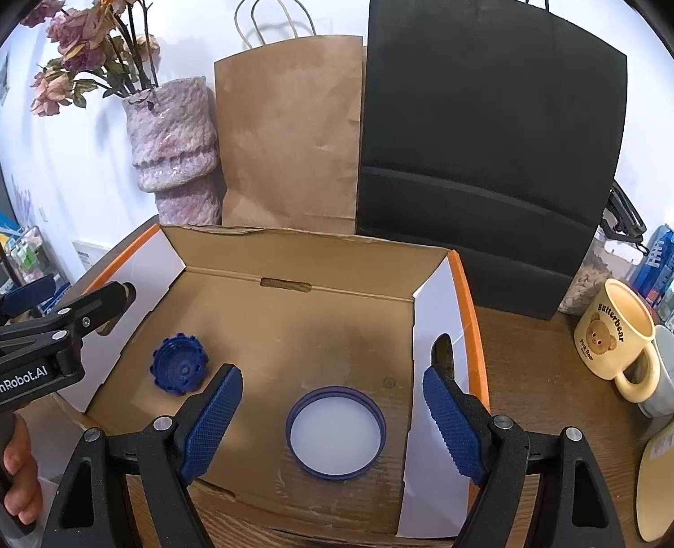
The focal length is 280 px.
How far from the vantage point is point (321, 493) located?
0.445 ft

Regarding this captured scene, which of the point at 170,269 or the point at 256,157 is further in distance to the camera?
the point at 256,157

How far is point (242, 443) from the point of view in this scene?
16.1 cm

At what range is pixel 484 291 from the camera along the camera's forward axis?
10.50 inches

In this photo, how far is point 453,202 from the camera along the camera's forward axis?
23.1cm

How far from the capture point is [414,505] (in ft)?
0.38

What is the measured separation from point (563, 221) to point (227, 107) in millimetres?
408

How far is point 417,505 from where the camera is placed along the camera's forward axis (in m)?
0.11

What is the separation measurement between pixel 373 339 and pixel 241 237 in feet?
0.54

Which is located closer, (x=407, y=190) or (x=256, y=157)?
(x=407, y=190)

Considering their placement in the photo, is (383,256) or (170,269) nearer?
(383,256)

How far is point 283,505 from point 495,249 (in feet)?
0.92

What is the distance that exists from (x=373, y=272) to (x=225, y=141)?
26.3cm

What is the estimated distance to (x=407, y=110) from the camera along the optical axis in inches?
7.76

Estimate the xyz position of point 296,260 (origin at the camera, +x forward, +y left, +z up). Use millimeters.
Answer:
(273, 40, 14)

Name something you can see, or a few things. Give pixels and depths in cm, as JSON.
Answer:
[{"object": "round blue lid", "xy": [336, 440], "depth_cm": 16.2}, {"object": "cardboard box", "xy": [293, 256], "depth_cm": 27.2}]

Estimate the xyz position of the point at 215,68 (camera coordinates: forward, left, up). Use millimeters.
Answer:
(267, 161, 280)

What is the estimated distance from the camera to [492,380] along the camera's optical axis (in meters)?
0.20
